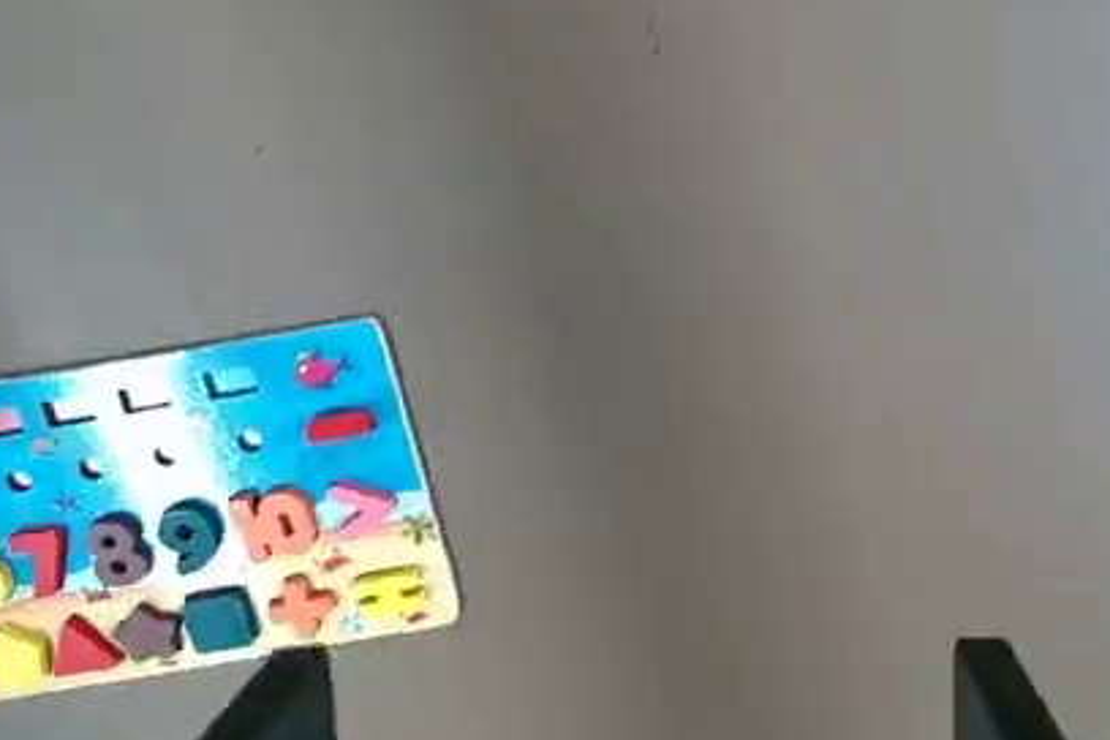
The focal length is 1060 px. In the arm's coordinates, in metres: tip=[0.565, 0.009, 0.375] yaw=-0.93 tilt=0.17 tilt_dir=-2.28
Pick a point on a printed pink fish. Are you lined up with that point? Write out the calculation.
Printed pink fish: pixel (316, 368)
Where the gripper would land: (668, 180)
Offset right in the image ≈ -0.178 m
Offset up in the image ≈ -0.093 m
Image right, in the arm's axes = (cos(yaw), sin(yaw)) = (cos(-0.93), sin(-0.93)) = (0.598, -0.802)
Image up, in the arm's axes = (-sin(yaw), cos(yaw)) = (0.802, 0.598)
Move = offset right * image right + offset up * image up = -0.178 * (0.598, -0.802) + (-0.093) * (0.802, 0.598) = (-0.181, 0.087) m
Target = tip + move = (0.565, 0.009) + (-0.181, 0.087) = (0.384, 0.096) m
Length of the move = sqrt((-0.181)^2 + 0.087^2) = 0.201 m
Lined up (within 0.02 m)? 0.201 >= 0.02, so no
